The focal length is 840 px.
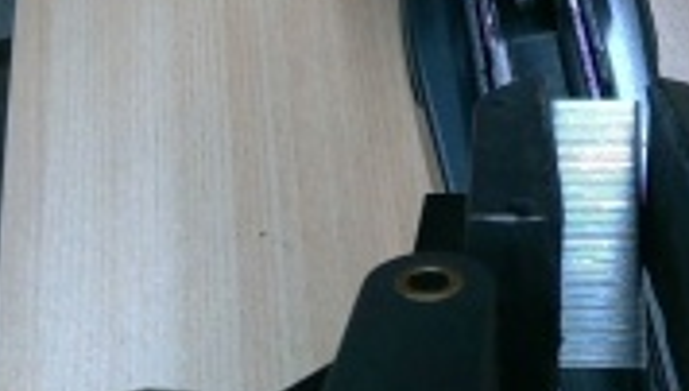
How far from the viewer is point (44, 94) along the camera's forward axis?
21.5cm

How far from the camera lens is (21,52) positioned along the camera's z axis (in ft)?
0.724

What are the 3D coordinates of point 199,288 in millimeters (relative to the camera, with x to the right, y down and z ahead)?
(-28, 18, 187)

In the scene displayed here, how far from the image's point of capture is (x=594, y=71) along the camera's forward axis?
13.9 centimetres

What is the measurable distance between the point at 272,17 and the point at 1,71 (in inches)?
7.75

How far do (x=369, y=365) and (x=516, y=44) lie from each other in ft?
0.321

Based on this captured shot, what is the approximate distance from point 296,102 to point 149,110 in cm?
3.5

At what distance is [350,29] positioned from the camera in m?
0.199

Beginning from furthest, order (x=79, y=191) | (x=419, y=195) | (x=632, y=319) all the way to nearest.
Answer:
(x=79, y=191)
(x=419, y=195)
(x=632, y=319)

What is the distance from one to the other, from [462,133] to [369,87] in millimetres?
35

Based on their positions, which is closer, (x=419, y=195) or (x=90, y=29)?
(x=419, y=195)

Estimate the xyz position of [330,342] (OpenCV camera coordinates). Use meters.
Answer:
(-0.002, 0.029, 0.175)

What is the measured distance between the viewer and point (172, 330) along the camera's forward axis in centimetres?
18.5

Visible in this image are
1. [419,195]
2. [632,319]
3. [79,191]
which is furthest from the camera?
[79,191]

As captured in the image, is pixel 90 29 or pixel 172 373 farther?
pixel 90 29

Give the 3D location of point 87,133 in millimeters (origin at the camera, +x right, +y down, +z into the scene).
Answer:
(-57, -15, 208)

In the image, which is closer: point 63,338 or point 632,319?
point 632,319

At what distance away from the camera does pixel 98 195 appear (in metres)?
0.201

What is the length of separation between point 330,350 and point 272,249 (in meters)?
0.025

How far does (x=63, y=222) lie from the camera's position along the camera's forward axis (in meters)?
0.201

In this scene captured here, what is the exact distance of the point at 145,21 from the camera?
215 mm

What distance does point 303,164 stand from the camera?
0.190 m
